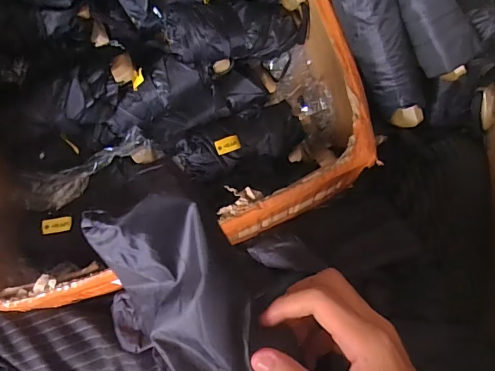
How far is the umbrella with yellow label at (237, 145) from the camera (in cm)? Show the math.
Opposite edges: (175, 162), (301, 123)
True span ~ 16.2 cm
Span in the image = sqrt((301 - 175)**2 + (162 - 123)**2) = 132 px
Focal length ~ 420 px
Depth = focal length * true span / span in the image = 420 * 16.2 / 132 = 51.5 cm
